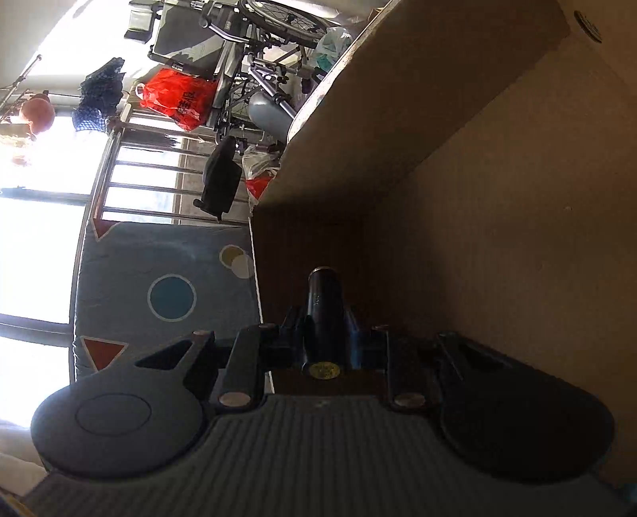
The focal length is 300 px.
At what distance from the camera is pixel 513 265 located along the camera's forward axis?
182 millimetres

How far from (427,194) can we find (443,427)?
0.764ft

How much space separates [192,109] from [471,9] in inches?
49.25

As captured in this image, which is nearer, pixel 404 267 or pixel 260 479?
pixel 260 479

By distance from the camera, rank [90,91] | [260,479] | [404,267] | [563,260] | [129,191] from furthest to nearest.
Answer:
[129,191], [90,91], [404,267], [563,260], [260,479]

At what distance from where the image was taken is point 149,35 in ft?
3.795

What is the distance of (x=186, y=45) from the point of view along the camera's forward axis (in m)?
1.198

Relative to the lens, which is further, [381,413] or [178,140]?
[178,140]

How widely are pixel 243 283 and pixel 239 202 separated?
48.4 centimetres

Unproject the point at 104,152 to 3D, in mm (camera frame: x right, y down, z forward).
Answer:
(-1260, -530, 1314)

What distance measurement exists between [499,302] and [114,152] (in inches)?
71.62

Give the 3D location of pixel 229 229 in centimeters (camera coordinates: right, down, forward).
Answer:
(-48.3, -7.7, 148.7)

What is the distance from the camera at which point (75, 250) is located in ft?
3.877

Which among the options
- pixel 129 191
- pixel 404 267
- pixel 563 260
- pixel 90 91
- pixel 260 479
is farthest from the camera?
pixel 129 191

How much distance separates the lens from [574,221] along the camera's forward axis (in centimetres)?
14.2

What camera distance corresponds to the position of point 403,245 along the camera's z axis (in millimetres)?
276

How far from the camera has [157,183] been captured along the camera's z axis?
1.433 meters

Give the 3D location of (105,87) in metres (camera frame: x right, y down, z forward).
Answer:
(-1.015, -0.731, 0.964)

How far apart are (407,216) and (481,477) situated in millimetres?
255

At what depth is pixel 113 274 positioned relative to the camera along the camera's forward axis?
3.555 feet

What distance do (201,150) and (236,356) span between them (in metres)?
1.824

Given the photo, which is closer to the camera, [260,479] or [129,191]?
[260,479]

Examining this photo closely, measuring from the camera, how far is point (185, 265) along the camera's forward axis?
4.219ft
